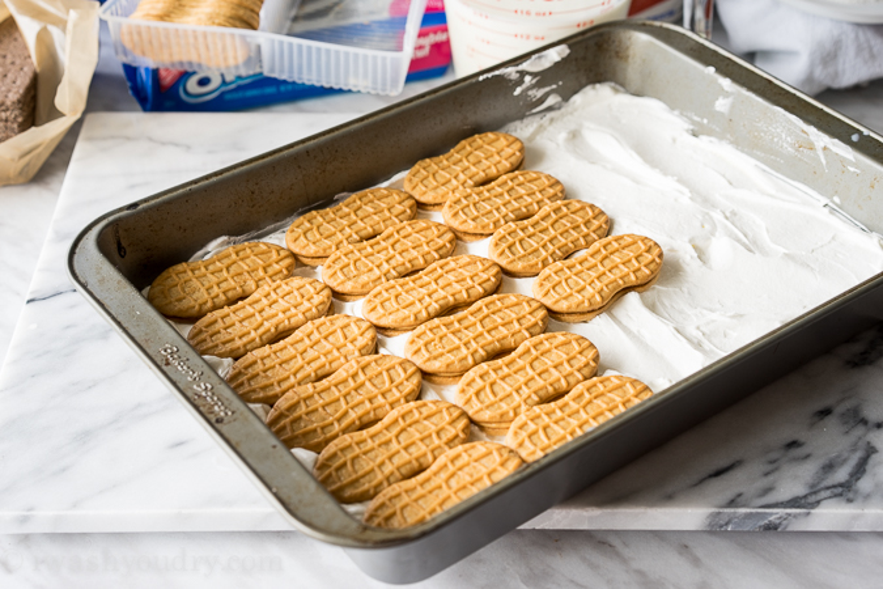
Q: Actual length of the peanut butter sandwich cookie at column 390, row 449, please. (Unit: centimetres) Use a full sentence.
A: The estimate for the length of the peanut butter sandwich cookie at column 390, row 449 is 6.3 centimetres.
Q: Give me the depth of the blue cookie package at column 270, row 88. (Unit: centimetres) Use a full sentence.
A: By my estimate, the blue cookie package at column 270, row 88 is 76.1 centimetres from the camera.
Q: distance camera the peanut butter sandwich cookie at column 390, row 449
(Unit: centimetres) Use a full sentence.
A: The estimated depth of the peanut butter sandwich cookie at column 390, row 449 from the camera is 51.9 centimetres.
